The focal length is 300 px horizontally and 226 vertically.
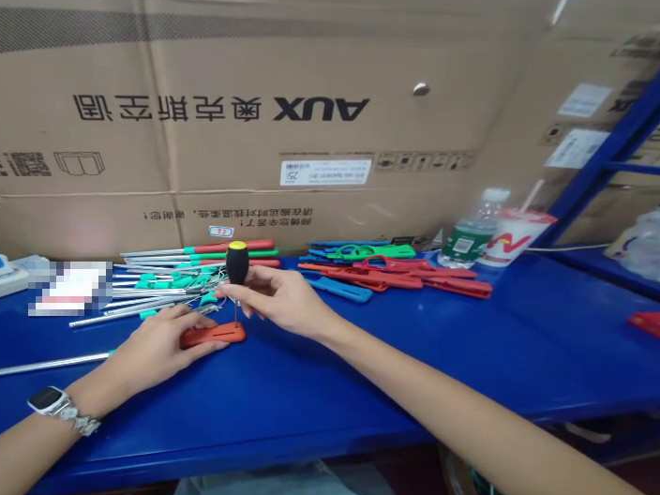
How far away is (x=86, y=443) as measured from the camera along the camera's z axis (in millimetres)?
189

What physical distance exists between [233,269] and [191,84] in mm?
313

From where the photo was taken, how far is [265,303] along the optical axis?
28.9cm

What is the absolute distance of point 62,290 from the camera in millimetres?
359

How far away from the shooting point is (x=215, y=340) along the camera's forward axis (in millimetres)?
319

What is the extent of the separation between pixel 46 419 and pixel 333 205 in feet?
1.68

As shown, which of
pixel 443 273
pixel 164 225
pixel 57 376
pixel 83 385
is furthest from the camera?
pixel 443 273

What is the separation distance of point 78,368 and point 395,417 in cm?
35.7

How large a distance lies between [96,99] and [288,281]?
0.38m

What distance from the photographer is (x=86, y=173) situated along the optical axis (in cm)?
36.9

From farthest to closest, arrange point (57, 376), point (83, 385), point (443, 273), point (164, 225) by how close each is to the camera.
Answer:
point (443, 273) > point (164, 225) > point (57, 376) > point (83, 385)

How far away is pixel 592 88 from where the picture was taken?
23.26 inches

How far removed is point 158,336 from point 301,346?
181mm

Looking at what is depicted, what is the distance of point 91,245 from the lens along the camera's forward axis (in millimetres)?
435

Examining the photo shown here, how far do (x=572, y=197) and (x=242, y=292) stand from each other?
721mm

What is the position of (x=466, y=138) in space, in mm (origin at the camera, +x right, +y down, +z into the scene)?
(199, -221, 559)

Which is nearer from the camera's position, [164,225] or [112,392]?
[112,392]

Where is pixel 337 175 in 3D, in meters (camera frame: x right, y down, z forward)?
(0.007, -0.151, 0.516)

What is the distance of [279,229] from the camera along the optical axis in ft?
1.79

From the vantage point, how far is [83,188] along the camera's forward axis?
380 mm

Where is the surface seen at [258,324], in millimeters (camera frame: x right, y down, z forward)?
(-91, 132, 372)

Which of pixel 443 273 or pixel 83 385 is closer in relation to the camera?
pixel 83 385

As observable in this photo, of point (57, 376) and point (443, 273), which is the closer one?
point (57, 376)
